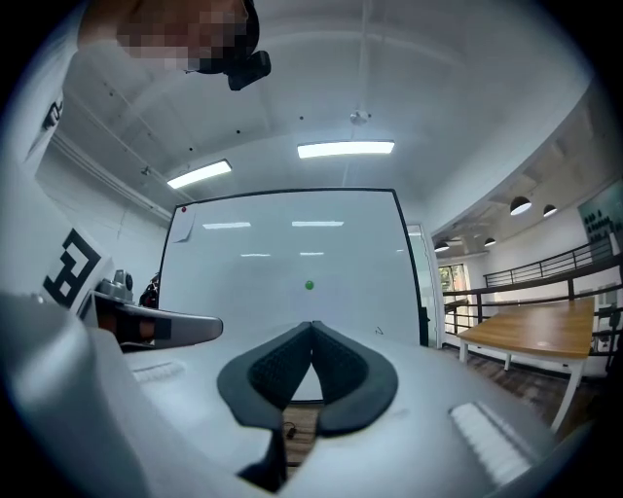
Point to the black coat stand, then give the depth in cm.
This photo doesn't show any black coat stand.
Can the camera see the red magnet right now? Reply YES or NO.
YES.
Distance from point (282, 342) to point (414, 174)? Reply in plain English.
The distance is about 358.6 cm.
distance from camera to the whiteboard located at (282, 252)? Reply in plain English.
It's 56.2 cm away.
